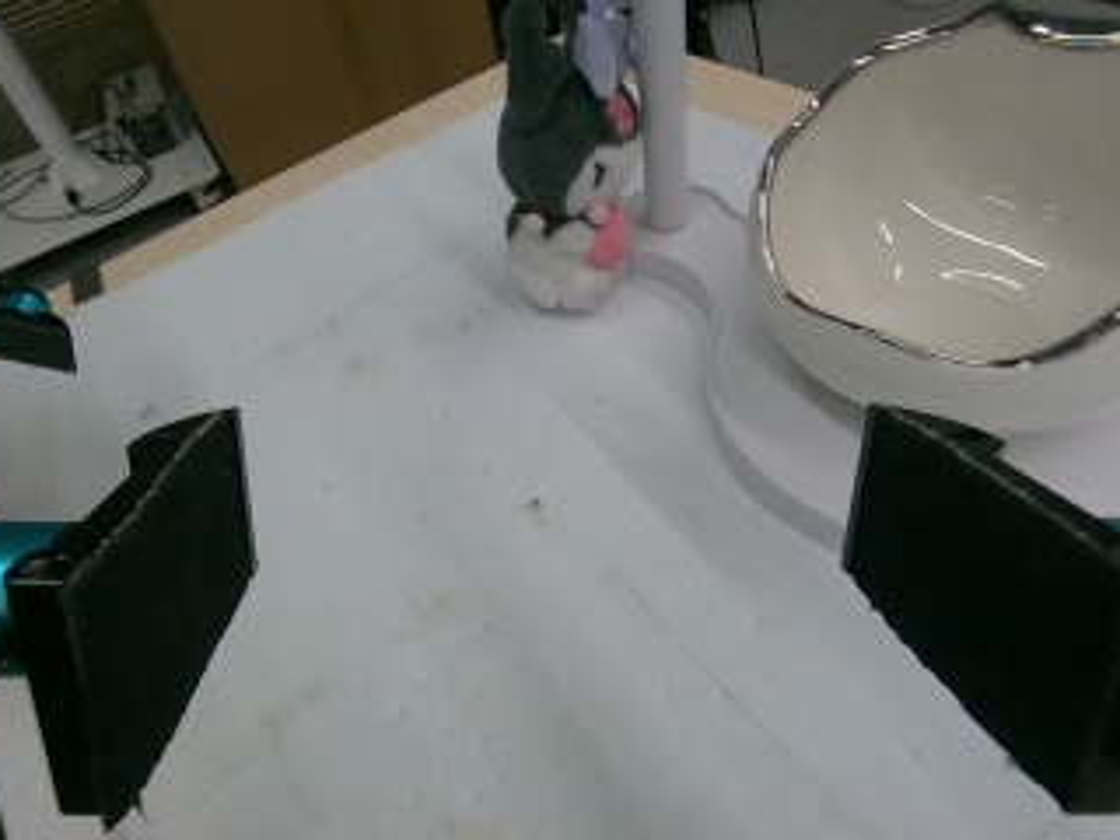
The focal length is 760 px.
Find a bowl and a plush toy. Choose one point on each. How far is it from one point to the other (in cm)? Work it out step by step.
Bowl: pixel (981, 208), depth: about 26.5 cm
Plush toy: pixel (568, 120), depth: about 29.4 cm
Difference in the image plane: about 14.7 cm
Depth difference = 29.4 - 26.5 = 2.9 cm
Distance = sqrt(difference in the image plane^2 + depth difference^2) = sqrt(14.7^2 + 2.9^2) = 15.0 cm
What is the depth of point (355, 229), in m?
0.453
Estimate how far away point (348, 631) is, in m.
0.266
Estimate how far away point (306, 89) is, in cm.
170.9
